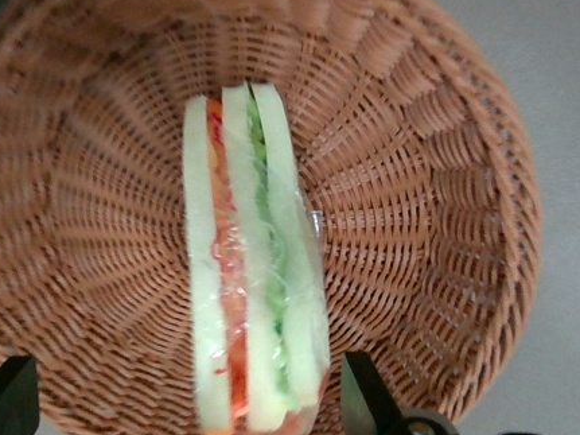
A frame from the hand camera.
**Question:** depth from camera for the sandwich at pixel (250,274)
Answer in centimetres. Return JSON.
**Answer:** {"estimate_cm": 21.1}

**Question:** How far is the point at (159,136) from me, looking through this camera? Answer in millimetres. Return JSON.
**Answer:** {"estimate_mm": 270}

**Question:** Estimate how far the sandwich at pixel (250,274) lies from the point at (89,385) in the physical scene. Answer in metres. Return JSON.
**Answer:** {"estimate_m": 0.151}

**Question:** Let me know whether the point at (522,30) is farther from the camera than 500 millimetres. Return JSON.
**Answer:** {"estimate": false}

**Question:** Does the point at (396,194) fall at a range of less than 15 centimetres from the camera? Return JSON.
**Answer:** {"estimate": false}

